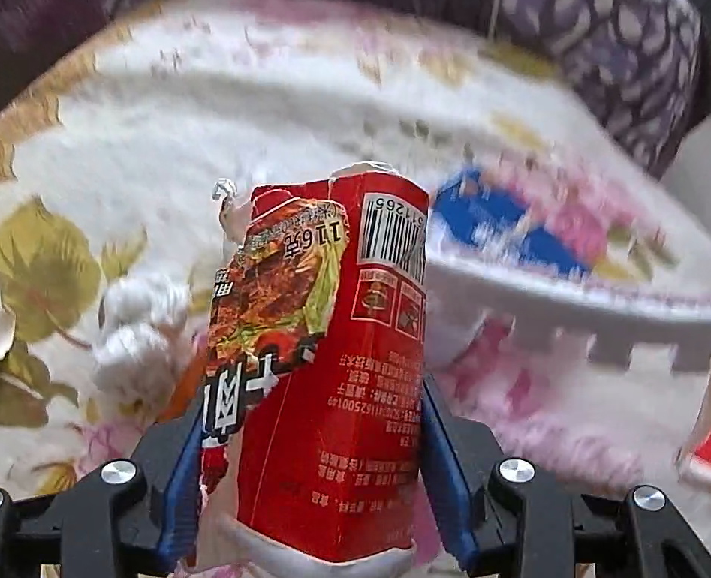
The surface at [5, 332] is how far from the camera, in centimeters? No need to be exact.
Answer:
Approximately 19 cm
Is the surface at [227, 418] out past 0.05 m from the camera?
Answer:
Yes
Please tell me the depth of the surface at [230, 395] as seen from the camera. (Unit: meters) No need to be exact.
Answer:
Approximately 0.09 m
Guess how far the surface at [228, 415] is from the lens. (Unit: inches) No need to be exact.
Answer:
Approximately 3 in
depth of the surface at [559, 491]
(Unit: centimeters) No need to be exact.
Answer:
Approximately 7 cm
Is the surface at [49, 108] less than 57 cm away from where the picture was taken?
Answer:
Yes
